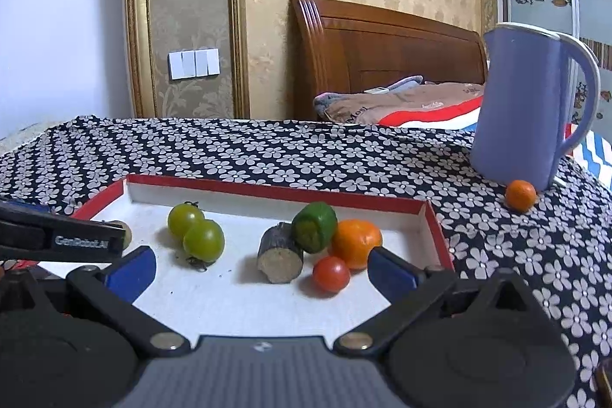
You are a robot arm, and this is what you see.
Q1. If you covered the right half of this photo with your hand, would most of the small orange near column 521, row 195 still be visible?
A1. no

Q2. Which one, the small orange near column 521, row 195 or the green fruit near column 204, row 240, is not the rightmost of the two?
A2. the green fruit

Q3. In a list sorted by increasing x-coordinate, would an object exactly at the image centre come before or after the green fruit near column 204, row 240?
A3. after

